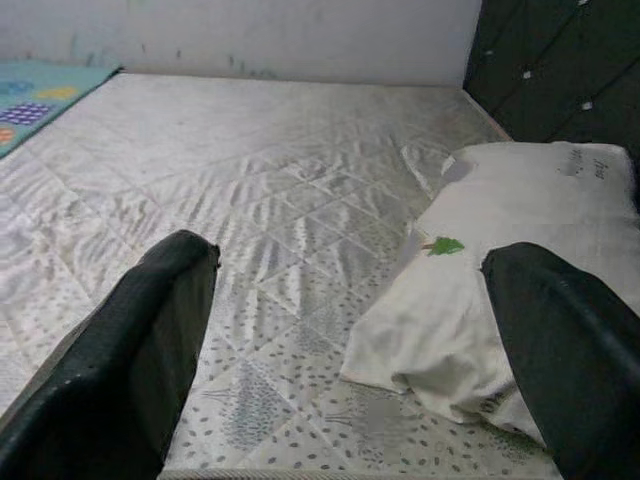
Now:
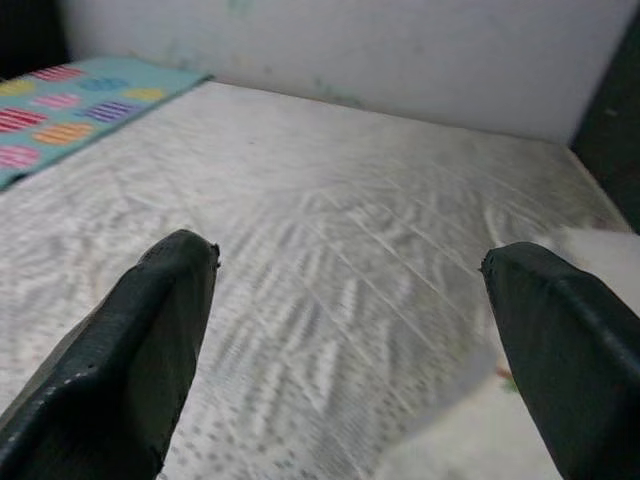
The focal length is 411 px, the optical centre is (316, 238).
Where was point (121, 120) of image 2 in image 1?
[41, 121]
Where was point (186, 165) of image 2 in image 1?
[123, 152]
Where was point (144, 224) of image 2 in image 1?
[99, 207]
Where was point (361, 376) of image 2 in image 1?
[323, 285]
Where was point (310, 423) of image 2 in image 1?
[289, 324]
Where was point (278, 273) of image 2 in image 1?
[235, 225]
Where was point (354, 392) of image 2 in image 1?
[320, 297]
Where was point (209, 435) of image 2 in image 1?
[211, 348]
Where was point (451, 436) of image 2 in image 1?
[397, 296]
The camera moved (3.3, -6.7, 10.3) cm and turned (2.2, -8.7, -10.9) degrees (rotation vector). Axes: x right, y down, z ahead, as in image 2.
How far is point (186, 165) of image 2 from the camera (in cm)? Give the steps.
In image 1: (123, 152)
Lens distortion: small
With the camera's turn undone = (123, 152) rotated by (-2.2, 8.7, 10.9) degrees = (212, 145)
Parallax in x = 212 - 186 = 26 px
Pixels from centre = 212 - 316 = -104 px
Depth = (focal length × move right - pixels from centre × move ahead) / parallax = (411 × 3.3 - (-104) × 10.3) / 26 = (1356.3 - (-1071.2)) / 26 = 2427.5 / 26 = 93.4 cm
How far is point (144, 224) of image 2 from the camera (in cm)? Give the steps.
In image 1: (99, 207)
Lens distortion: small
With the camera's turn undone = (99, 207) rotated by (-2.2, 8.7, 10.9) degrees = (181, 192)
Parallax in x = 181 - 144 = 37 px
Pixels from centre = 181 - 316 = -135 px
Depth = (focal length × move right - pixels from centre × move ahead) / parallax = (411 × 3.3 - (-135) × 10.3) / 37 = (1356.3 - (-1390.5)) / 37 = 2746.8 / 37 = 74.2 cm
